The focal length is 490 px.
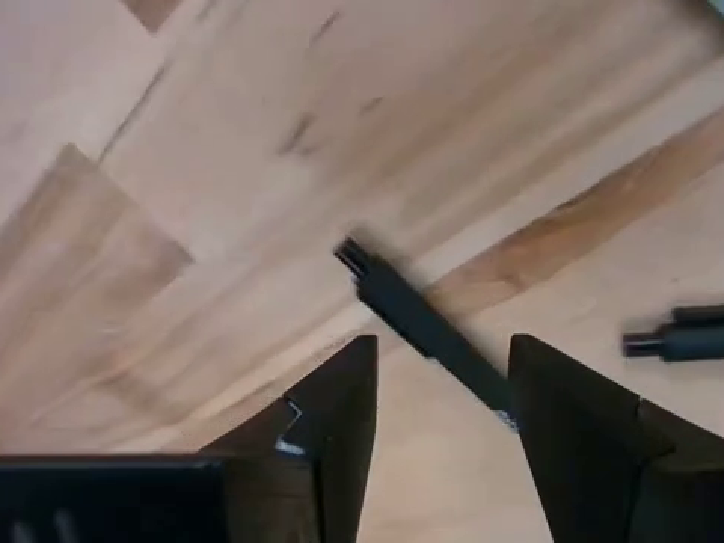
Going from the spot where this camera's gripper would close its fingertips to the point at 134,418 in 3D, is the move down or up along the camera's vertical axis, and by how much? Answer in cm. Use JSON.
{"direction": "down", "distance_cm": 3.3}

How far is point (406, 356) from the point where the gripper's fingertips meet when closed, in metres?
0.034

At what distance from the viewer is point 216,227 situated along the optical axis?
133 millimetres

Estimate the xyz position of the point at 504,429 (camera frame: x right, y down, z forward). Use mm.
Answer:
(44, 49, 146)

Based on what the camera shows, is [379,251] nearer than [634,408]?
No

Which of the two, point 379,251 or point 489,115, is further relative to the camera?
point 379,251

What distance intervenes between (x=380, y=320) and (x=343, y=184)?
40 millimetres

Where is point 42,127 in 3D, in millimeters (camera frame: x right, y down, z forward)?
(-79, -36, 129)

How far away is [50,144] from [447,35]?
10.3 cm

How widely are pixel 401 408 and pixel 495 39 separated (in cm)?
10.6

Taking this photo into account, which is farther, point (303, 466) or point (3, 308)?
point (3, 308)

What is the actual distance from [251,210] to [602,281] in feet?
0.293

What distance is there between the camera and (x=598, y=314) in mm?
119

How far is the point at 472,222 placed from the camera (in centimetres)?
11.5

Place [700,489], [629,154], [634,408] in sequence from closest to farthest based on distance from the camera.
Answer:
[700,489], [634,408], [629,154]

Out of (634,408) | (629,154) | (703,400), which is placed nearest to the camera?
(634,408)

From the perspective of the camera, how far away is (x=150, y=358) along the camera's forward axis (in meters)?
0.165

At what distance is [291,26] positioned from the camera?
4.04 inches

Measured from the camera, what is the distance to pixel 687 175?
9.8cm

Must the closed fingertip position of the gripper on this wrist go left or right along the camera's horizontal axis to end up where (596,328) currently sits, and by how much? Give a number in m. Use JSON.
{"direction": "right", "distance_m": 0.040}

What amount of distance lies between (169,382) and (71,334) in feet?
0.113

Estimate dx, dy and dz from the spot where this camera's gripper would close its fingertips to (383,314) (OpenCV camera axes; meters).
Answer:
(-0.015, -0.008, 0.025)

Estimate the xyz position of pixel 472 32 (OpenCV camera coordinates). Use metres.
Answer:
(0.022, -0.047, 0.095)

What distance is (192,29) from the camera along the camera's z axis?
10.8 centimetres

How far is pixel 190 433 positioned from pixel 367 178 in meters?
0.120

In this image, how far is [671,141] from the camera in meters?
0.095

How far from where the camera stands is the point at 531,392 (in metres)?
0.087
